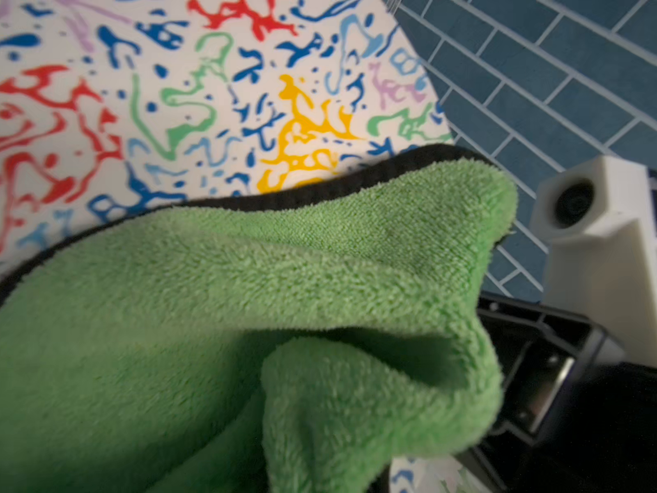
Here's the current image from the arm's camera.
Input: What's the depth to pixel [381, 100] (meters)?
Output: About 0.106 metres
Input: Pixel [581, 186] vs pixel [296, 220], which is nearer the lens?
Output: Pixel [296, 220]
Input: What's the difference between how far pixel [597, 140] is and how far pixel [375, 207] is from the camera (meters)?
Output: About 0.317 metres
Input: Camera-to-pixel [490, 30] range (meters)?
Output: About 0.457 metres
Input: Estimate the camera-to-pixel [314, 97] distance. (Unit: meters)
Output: About 0.098 metres
